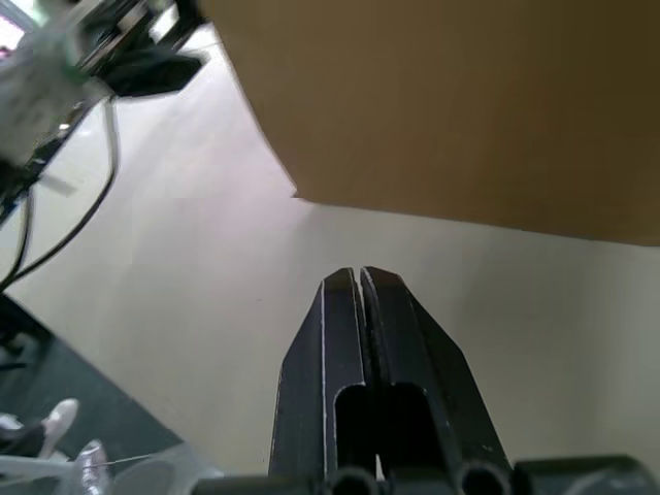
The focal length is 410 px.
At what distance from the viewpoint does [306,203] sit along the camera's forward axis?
0.869 ft

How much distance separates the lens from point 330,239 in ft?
0.783

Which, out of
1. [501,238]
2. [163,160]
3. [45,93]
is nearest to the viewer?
[501,238]

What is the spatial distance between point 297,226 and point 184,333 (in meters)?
0.103

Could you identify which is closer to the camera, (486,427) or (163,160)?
(486,427)

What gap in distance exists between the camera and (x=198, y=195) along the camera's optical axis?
0.342 m

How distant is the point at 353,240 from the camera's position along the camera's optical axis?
0.751 feet

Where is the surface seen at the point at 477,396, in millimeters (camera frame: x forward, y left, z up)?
(63, -24, -23)

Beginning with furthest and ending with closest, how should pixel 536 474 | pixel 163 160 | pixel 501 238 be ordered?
pixel 163 160, pixel 501 238, pixel 536 474

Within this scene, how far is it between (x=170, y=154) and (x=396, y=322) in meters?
0.389

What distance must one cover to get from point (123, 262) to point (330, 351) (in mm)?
334

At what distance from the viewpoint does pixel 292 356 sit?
70mm

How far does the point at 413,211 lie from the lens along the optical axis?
214 millimetres

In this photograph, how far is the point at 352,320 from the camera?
7.4 cm

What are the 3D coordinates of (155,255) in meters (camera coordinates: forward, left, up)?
(0.331, 0.139, -0.006)

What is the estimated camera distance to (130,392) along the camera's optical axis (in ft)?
0.878

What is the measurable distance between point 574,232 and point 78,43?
11.29 inches

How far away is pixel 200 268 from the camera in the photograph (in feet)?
0.952

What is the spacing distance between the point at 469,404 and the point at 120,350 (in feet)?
0.964

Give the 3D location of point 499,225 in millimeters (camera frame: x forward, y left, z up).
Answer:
(186, -80, 10)

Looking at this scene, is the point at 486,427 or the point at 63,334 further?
the point at 63,334

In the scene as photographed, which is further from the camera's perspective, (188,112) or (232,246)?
(188,112)
